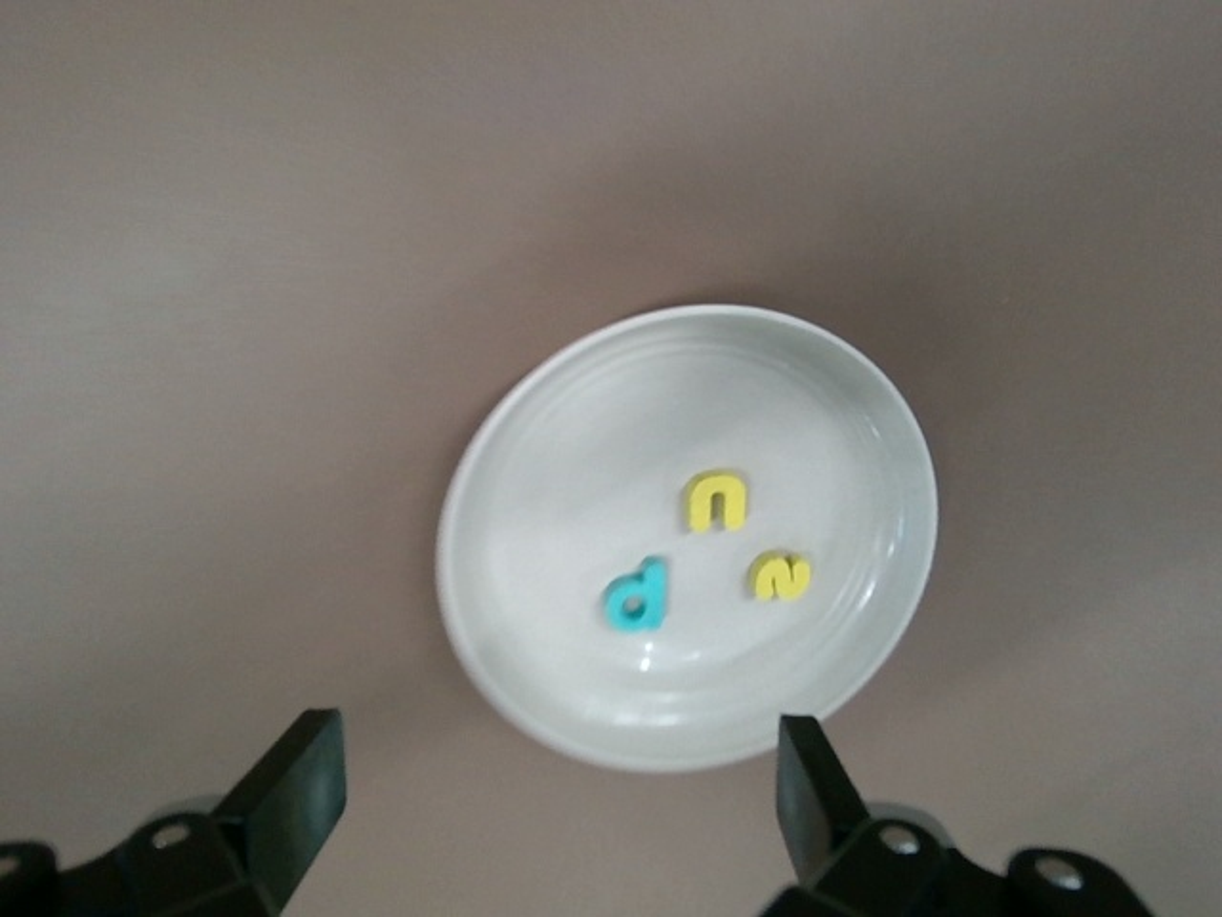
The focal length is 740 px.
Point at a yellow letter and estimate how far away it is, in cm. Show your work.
Pixel: (711, 488)
Endpoints: (686, 501), (745, 501)
Span in pixels = 745 - 686 = 59 px
Real span ≈ 2.5 cm
Depth = focal length · real span / span in pixels = 740 · 2.5 / 59 = 31.4 cm
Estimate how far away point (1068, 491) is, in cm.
33.2
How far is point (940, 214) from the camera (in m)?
0.285
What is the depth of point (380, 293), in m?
0.268
